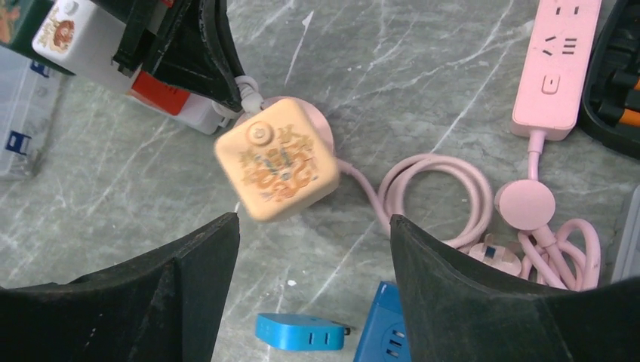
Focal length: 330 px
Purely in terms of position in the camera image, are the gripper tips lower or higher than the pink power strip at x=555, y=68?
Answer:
lower
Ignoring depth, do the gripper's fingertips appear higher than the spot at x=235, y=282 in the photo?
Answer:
yes
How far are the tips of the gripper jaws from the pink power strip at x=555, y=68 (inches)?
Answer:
9.8 inches
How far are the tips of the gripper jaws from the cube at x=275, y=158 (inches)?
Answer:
1.9 inches
